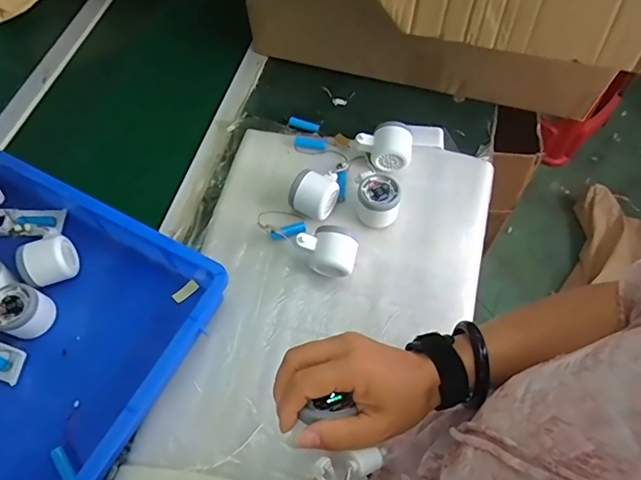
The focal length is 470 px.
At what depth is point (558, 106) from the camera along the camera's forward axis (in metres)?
0.732

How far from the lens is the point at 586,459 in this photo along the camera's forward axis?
0.240 m

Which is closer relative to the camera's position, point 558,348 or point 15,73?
point 558,348

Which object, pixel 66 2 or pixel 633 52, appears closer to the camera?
pixel 633 52

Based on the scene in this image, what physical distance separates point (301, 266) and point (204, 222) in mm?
157

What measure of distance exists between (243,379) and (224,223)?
8.42 inches

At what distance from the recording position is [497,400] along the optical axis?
11.91 inches

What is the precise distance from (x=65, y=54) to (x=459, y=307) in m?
0.790

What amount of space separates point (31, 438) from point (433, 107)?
0.706 m

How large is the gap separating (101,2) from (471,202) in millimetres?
788

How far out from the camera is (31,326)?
1.918ft

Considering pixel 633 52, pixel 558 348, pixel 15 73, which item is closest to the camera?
pixel 558 348

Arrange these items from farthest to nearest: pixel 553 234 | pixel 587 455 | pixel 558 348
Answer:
pixel 553 234, pixel 558 348, pixel 587 455

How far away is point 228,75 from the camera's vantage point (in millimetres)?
792

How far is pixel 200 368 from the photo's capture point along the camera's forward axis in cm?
58.3

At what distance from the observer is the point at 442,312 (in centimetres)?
60.1

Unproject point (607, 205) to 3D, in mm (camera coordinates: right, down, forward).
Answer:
(850, -101, 1367)

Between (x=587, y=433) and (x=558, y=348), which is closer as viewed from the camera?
(x=587, y=433)

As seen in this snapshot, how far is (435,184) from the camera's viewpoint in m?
0.686

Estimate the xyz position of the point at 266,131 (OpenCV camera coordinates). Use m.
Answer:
(-0.086, -0.172, 0.743)

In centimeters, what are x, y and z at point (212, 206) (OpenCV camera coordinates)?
(-15.6, -4.8, 67.6)

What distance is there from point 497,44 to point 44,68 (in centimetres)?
74.5

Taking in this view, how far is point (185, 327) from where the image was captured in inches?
20.71
